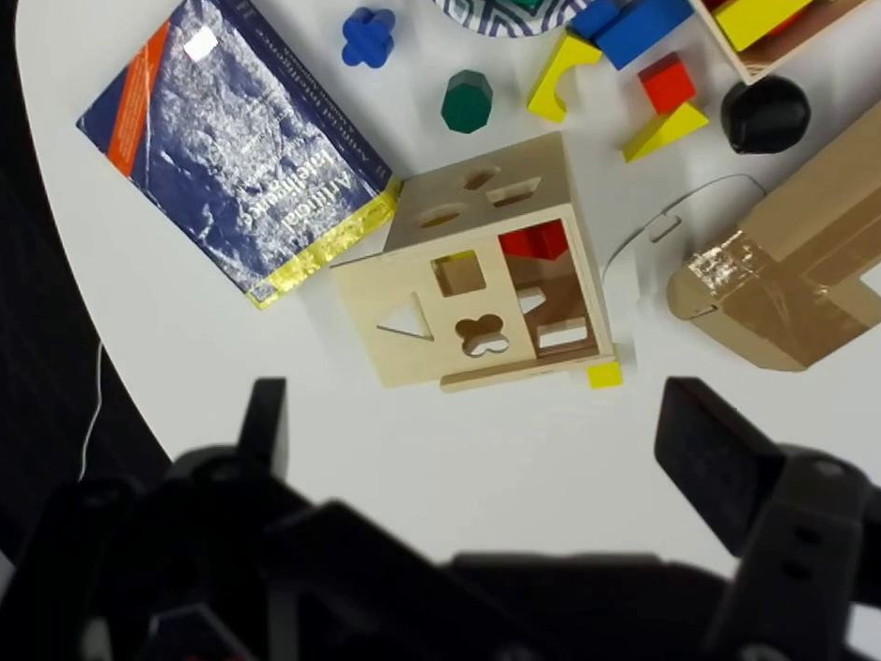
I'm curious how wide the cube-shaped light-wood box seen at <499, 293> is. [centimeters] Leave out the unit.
19.2
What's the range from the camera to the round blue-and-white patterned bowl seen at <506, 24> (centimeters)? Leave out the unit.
50.8
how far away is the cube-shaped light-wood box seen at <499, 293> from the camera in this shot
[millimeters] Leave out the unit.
528
